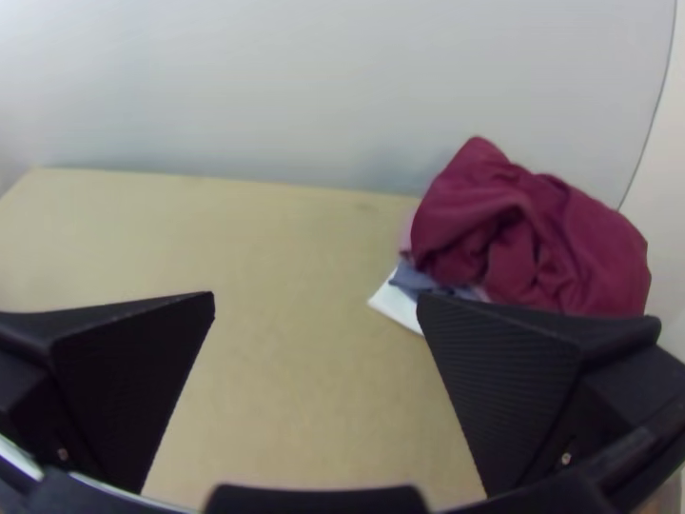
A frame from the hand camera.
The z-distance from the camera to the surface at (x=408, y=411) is 27.8 centimeters.
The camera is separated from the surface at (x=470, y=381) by 7.8 centimeters.
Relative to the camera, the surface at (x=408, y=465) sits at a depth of 24.1 centimeters.
